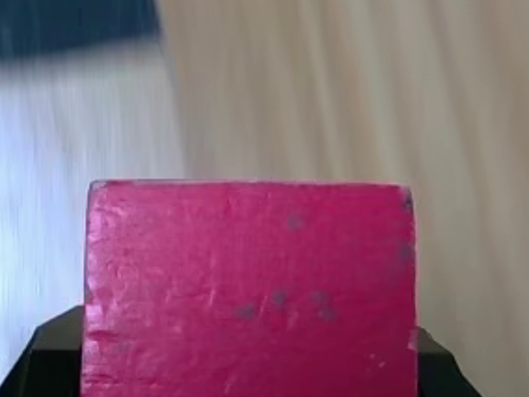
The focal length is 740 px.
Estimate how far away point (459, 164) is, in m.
0.141
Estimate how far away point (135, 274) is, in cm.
9.0
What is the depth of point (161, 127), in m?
0.144
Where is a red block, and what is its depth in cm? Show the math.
Pixel: (250, 347)
Edge pixels: (81, 348), (416, 348)
Apparent size = 416 − 81 = 335 px
Physical size ≈ 4.0 cm
Depth = focal length × physical size / apparent size = 740 × 4.0 / 335 = 8.8 cm
